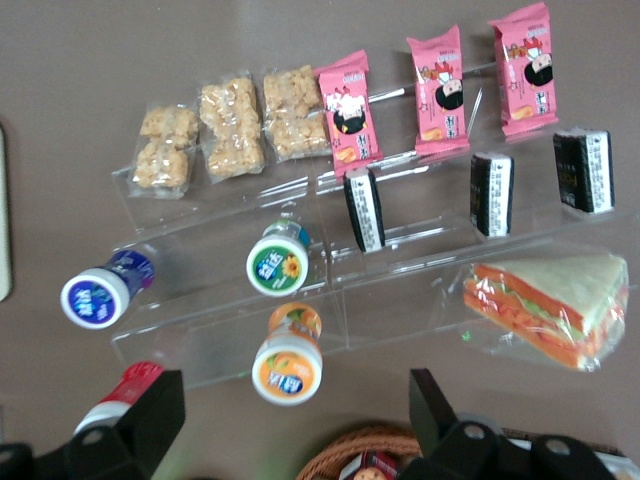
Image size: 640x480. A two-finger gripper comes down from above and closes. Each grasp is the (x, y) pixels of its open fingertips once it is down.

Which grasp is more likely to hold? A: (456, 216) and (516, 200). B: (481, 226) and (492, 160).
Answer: A

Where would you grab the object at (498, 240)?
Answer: [[454, 202], [520, 184]]

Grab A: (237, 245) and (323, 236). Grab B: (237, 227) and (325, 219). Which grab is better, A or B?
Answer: A

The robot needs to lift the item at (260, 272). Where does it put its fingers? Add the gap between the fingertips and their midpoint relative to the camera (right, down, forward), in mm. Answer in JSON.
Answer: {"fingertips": [[241, 259], [323, 264]], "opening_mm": 80, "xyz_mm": [-41, 21, 377]}

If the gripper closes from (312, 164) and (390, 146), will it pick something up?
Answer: No

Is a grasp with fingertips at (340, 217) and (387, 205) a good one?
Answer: Yes

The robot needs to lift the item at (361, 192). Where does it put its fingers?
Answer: [[337, 213], [388, 203]]

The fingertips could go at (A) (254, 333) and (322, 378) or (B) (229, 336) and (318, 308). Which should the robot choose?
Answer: A

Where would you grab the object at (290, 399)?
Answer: [[247, 347], [333, 362]]

